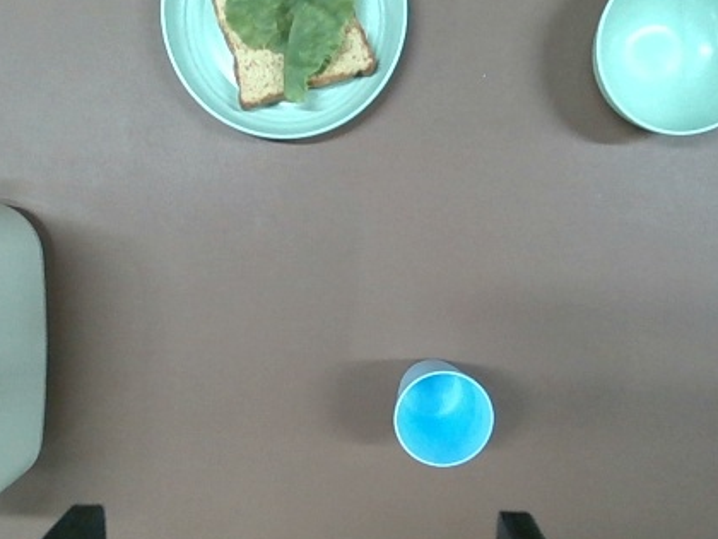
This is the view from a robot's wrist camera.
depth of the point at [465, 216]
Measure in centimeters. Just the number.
57.9

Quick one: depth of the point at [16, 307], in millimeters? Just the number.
517

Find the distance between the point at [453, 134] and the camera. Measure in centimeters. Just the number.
57.3

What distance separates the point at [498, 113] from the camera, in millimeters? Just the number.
571

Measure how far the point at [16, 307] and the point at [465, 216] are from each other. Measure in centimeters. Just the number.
37.8

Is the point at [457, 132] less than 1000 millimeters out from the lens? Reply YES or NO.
YES

